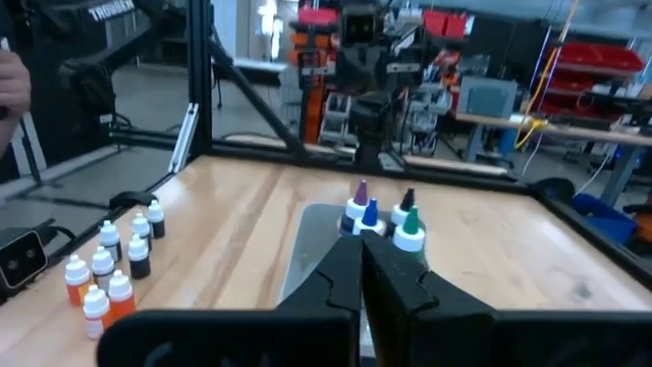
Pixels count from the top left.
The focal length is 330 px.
From the camera's viewpoint, the closer of pixel <419, 204> and pixel <60, 276> is pixel <60, 276>.
From the camera's viewpoint, the closer of pixel <588, 180> and pixel <510, 137> is pixel <588, 180>.
From the camera's viewpoint, the closer of pixel <51, 147> and pixel <24, 260> is pixel <24, 260>.
